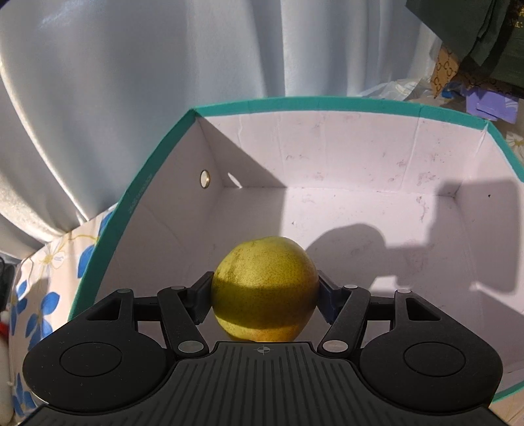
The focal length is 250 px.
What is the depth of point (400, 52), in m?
0.321
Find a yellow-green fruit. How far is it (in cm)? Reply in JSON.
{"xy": [264, 287], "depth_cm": 11.0}
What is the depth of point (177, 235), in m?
0.203
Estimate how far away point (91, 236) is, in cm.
28.2
